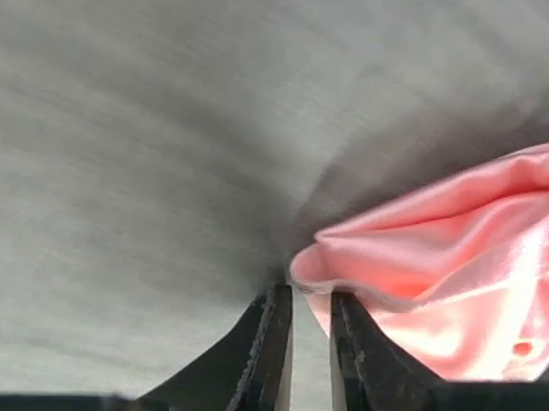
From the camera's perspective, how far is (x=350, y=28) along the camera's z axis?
4.77 inches

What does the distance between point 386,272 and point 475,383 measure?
10.6 centimetres

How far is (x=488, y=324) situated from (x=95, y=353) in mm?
96

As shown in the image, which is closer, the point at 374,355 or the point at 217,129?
the point at 374,355

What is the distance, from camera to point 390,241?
14.0cm

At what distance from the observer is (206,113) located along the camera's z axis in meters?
0.123

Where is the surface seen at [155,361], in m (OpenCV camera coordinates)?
(-0.031, 0.041, 0.153)

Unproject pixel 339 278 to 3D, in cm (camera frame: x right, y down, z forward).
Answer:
(1.6, 1.8, 14.3)

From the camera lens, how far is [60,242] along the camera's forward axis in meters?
0.129

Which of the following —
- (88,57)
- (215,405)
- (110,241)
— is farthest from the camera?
(110,241)

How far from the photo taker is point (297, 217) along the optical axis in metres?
0.141

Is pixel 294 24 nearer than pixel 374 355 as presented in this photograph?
No

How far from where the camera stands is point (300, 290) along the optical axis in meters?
0.151

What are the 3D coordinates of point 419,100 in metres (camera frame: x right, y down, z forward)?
(0.034, -0.024, 0.133)

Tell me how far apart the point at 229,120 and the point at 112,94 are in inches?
0.94

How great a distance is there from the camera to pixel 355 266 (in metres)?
0.142

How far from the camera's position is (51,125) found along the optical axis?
0.116 m

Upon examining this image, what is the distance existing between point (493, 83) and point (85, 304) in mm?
110

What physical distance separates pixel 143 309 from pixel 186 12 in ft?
0.232

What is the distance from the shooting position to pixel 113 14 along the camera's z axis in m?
0.109

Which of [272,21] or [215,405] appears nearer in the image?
[215,405]

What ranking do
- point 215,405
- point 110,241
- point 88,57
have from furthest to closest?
point 110,241
point 88,57
point 215,405
